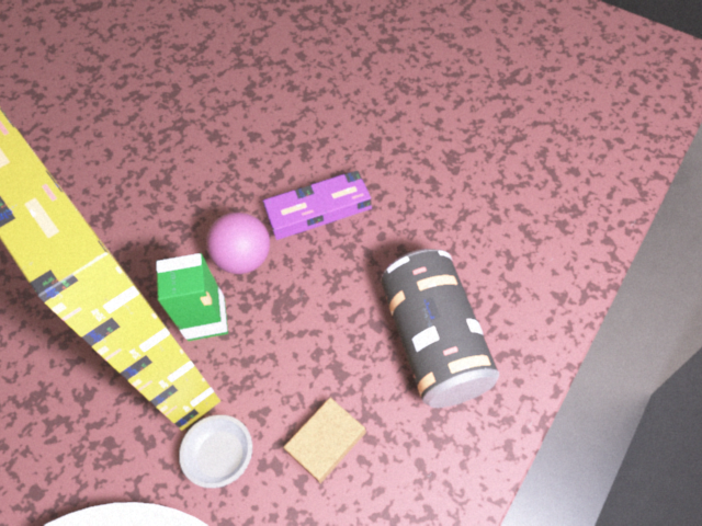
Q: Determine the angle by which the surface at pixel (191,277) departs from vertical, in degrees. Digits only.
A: 90
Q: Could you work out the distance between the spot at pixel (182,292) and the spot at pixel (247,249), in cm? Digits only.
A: 8.3
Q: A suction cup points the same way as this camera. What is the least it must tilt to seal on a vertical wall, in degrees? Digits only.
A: 61
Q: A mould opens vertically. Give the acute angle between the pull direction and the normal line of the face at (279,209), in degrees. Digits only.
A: 0
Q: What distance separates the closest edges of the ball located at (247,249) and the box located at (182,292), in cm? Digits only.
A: 1.7
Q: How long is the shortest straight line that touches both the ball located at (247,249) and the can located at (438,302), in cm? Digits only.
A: 11.0
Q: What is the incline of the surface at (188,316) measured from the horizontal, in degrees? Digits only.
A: 90
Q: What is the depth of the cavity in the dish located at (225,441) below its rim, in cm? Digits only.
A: 1.3
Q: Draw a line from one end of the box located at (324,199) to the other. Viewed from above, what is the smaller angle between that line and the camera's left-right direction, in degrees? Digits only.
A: 20
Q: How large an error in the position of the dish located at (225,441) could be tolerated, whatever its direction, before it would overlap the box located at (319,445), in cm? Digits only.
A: 2.5
